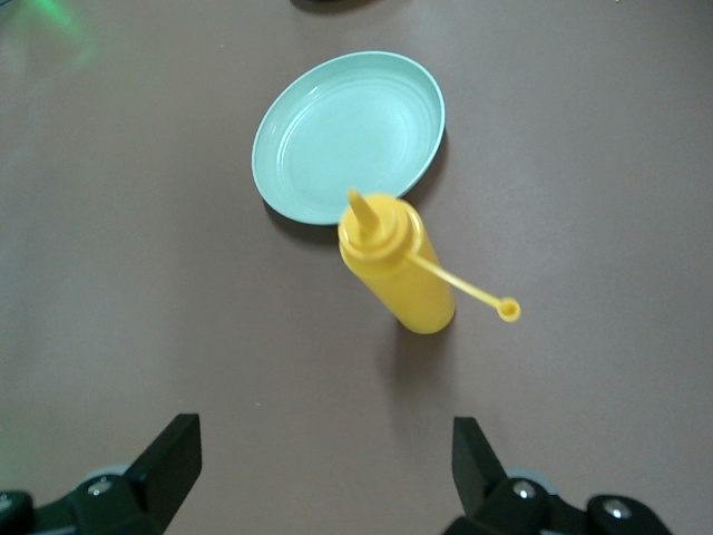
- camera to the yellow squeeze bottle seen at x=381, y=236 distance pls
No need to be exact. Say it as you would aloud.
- Twenty-one centimetres
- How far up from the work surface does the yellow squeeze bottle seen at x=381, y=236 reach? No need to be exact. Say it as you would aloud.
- Sixteen centimetres
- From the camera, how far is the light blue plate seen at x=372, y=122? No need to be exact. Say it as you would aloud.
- Forty-three centimetres
